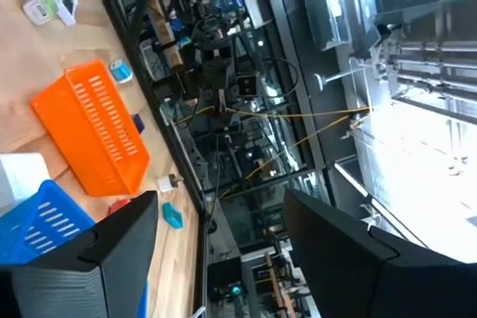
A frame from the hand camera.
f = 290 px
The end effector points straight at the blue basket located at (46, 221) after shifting 12.8 cm to the left and 6.7 cm down.
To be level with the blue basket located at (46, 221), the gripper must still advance 9.0 cm.
